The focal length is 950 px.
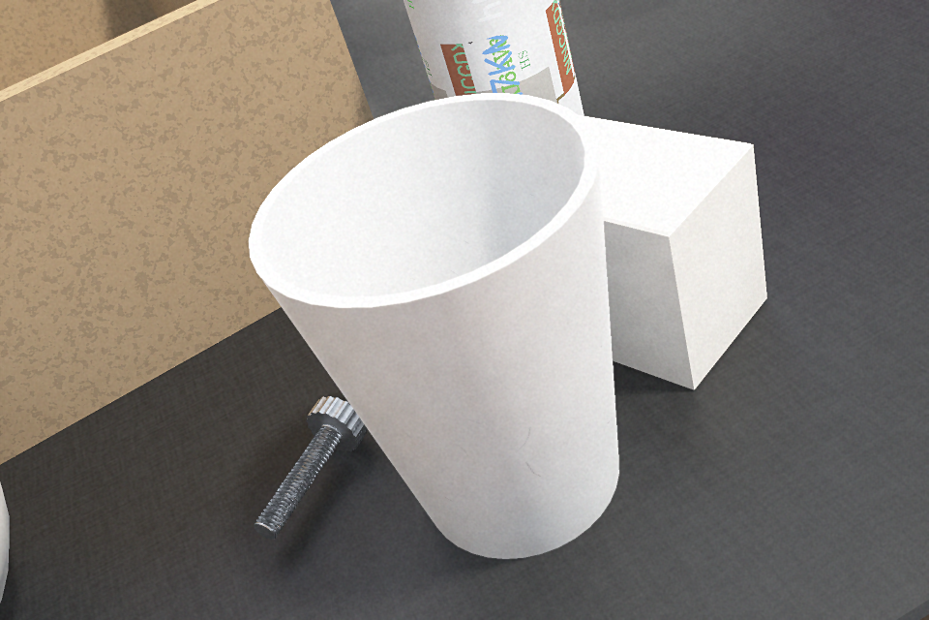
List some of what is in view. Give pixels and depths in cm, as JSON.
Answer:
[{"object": "cup", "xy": [477, 345], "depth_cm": 20.2}]

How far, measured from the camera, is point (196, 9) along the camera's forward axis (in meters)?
0.321

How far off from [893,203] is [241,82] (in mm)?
234

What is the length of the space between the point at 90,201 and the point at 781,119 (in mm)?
272

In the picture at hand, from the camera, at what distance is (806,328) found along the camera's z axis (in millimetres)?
302

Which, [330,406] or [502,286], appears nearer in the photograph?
[502,286]

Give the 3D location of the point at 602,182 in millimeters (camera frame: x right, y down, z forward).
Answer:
(41, -38, 284)

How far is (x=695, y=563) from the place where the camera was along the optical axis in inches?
9.80

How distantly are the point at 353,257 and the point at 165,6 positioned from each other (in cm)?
43.7

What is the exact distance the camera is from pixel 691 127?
40.9cm

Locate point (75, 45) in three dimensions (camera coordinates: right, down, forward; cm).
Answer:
(-27.3, -18.6, 67.0)

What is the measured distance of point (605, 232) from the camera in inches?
10.77

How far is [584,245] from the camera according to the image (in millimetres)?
207

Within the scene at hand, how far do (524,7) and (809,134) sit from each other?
138mm

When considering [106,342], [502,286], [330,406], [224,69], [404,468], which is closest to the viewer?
[502,286]

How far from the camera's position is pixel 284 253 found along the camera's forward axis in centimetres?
23.6

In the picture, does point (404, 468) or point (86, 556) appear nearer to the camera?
point (404, 468)

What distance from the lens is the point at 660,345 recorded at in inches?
11.44
